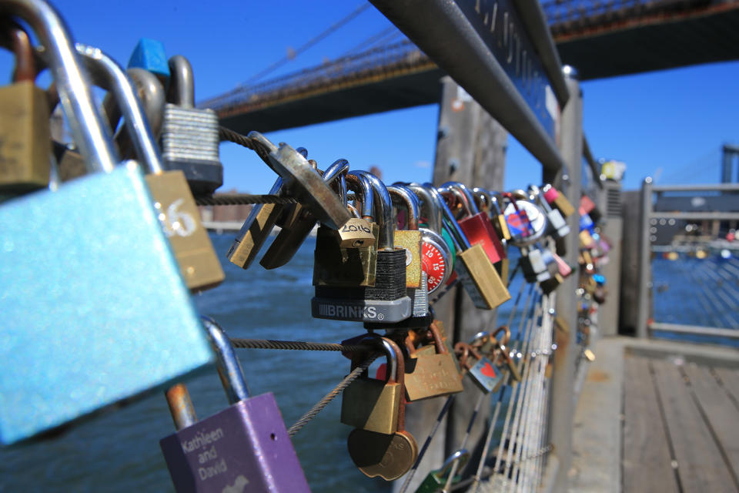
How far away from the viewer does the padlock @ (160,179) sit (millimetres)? 214 mm
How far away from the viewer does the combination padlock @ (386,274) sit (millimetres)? 350 mm
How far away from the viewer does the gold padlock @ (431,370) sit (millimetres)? 410 mm
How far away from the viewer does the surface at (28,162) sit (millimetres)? 191 mm
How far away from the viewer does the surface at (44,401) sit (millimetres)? 189 mm
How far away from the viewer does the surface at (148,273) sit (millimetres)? 199 mm
